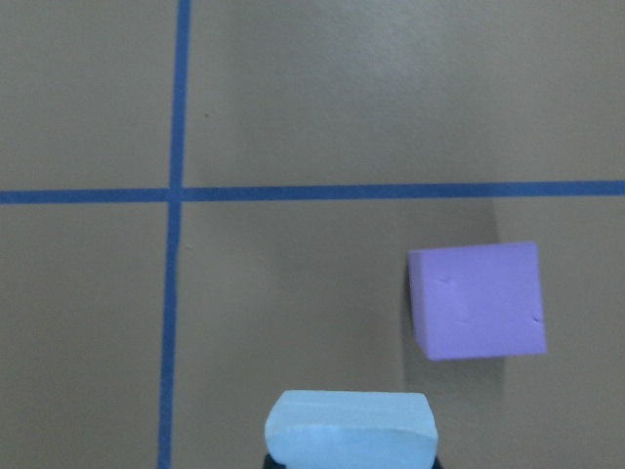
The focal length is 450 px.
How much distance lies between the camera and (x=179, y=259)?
315 mm

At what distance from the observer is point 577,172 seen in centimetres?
29.3

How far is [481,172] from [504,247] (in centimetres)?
7.8

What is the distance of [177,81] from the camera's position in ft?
1.038

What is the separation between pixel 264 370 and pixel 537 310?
0.176m

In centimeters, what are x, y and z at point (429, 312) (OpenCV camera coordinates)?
(6.2, 4.2, 23.9)

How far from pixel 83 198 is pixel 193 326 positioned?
4.75 inches

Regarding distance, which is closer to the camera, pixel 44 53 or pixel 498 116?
pixel 498 116

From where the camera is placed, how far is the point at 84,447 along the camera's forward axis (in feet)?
1.046

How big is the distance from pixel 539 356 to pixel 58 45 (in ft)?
1.302

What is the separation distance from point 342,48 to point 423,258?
159 mm

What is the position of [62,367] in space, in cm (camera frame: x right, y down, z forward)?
(-17.9, 9.6, 32.1)

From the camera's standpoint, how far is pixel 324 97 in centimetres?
30.8

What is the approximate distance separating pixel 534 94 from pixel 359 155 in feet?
0.396

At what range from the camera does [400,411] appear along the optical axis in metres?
0.149

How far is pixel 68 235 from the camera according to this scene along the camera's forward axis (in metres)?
0.322

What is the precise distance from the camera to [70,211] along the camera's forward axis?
322 millimetres

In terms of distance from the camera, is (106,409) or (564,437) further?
(106,409)

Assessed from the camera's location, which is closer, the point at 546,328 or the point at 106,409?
the point at 546,328

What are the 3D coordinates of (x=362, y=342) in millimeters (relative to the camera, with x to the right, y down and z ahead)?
(34, 74, 302)

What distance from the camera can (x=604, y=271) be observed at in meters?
0.291
